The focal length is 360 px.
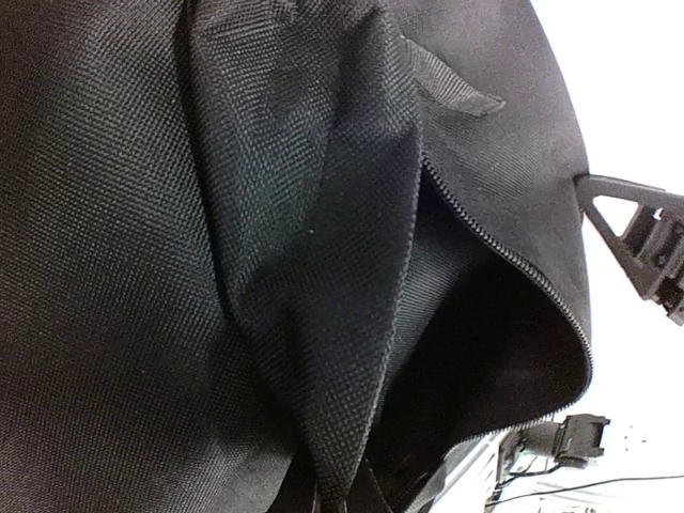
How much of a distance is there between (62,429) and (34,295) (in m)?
0.033

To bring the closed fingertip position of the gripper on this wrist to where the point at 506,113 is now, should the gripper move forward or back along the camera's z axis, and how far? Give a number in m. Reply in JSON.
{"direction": "forward", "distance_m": 0.050}

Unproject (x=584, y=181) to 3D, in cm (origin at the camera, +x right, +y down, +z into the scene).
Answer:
(14.5, -4.0, 17.3)

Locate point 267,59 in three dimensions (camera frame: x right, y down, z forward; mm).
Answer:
(-16, -47, 80)

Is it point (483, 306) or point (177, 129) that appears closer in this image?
point (177, 129)

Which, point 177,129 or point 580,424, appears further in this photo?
point 580,424

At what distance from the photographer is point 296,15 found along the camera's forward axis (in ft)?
0.261

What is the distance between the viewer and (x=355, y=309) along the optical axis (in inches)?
3.33

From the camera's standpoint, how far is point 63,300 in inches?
2.52

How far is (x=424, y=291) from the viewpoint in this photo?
0.121m

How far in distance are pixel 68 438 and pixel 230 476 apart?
0.047 metres

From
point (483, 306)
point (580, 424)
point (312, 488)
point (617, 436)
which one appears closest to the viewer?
point (312, 488)

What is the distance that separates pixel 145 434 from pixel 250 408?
0.095ft

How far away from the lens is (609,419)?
385 millimetres

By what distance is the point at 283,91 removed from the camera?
0.276ft

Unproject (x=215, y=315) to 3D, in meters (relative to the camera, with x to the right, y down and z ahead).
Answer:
(-0.028, 0.016, 0.084)

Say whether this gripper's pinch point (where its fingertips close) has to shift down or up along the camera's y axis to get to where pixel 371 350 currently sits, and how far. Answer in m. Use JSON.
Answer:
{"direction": "up", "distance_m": 0.029}

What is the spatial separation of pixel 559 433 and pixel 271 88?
60.0 centimetres

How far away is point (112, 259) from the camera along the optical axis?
0.225 ft

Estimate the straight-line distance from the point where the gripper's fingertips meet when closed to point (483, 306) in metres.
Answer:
0.084

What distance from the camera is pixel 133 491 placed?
7.2 cm

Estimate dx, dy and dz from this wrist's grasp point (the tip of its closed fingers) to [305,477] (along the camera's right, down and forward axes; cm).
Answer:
(-0.6, -0.5, -2.8)

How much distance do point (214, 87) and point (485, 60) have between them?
124 millimetres

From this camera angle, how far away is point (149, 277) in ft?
0.240

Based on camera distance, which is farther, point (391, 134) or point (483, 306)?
point (483, 306)

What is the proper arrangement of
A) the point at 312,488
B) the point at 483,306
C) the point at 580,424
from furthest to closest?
the point at 580,424 > the point at 483,306 > the point at 312,488
